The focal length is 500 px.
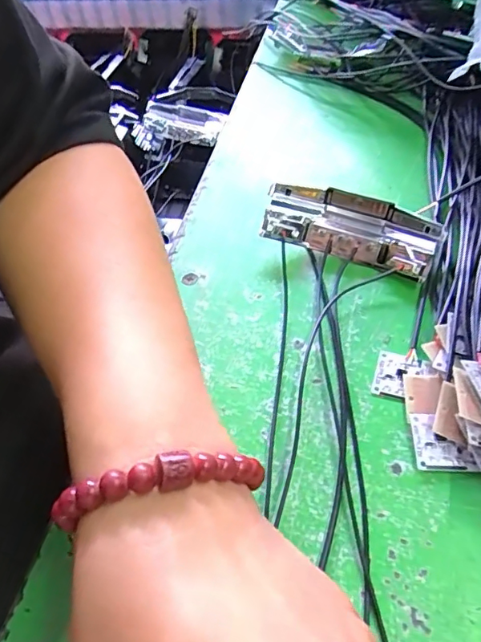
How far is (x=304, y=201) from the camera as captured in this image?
301mm

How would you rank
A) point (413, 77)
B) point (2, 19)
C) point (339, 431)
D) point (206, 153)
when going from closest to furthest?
point (2, 19)
point (339, 431)
point (413, 77)
point (206, 153)

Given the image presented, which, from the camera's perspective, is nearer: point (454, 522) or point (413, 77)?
point (454, 522)

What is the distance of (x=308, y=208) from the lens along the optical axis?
30.3 centimetres

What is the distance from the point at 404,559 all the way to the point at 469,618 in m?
0.028

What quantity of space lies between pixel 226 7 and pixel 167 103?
33.5 centimetres

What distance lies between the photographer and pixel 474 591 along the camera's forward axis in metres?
0.189

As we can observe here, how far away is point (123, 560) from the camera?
129 mm

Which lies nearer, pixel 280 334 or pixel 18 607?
pixel 18 607

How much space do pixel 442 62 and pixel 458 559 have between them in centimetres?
30.5

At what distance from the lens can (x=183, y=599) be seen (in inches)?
4.89

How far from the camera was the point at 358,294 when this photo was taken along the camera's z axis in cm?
27.6

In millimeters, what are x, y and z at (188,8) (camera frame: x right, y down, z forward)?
(-83, -504, 815)

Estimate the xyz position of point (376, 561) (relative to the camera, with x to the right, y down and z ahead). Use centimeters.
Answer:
(5.3, 9.4, 19.7)

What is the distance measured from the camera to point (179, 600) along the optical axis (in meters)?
0.124

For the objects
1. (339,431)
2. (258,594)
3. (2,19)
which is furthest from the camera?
(339,431)

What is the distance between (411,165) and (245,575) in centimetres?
33.5

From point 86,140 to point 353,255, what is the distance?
155mm

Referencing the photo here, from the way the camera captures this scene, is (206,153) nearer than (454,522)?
No

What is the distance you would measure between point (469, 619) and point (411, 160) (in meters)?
0.304

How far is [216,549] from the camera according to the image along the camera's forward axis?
0.135m

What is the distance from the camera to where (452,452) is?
217mm

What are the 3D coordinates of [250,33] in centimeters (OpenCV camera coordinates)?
(1.5, -44.4, 78.0)
